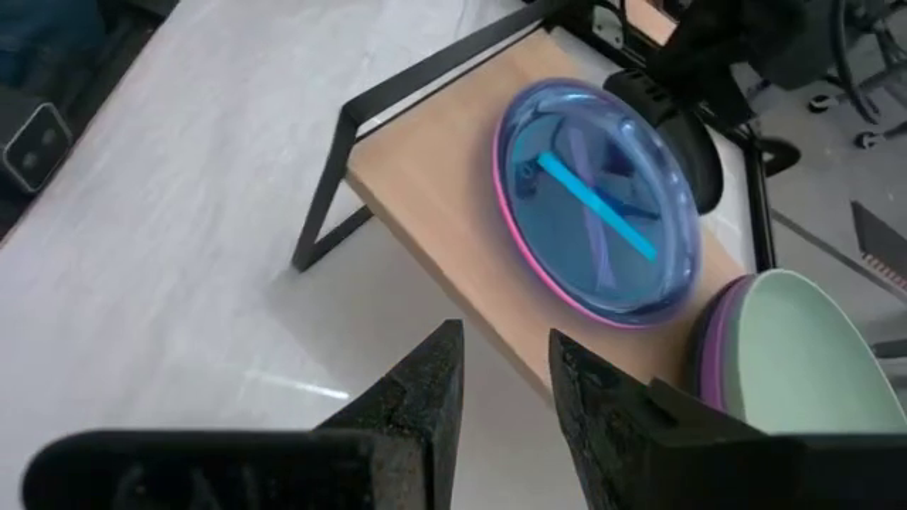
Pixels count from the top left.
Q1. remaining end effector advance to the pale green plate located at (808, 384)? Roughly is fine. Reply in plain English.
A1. Estimated 6 inches.

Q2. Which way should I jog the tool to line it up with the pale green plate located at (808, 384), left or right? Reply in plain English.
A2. I'm going with right.

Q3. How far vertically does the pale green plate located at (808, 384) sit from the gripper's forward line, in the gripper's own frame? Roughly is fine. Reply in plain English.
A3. About 5 inches down.

